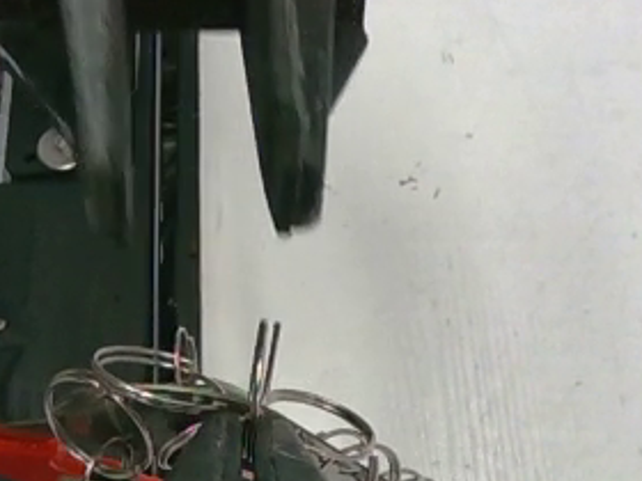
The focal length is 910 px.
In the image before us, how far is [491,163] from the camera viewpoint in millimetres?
476

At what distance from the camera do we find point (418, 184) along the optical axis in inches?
18.61

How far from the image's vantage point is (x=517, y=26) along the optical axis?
0.520 metres

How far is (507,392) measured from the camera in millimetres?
414

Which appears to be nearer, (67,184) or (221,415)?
(221,415)

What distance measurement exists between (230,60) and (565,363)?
251 mm

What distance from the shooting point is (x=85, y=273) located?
1.493ft

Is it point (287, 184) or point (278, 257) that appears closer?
point (287, 184)

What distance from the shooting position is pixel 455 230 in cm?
45.8

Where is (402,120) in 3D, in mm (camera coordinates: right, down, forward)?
(43, -63, 493)

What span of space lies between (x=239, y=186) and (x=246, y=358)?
0.321 ft

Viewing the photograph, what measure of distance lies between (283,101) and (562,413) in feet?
1.053

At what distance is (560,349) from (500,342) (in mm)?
27

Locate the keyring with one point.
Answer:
(262,351)

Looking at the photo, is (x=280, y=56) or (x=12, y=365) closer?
(x=280, y=56)

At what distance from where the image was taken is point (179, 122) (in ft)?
1.644

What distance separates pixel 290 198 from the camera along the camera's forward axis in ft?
0.406

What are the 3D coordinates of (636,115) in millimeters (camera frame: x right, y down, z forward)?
(162, -64, 485)
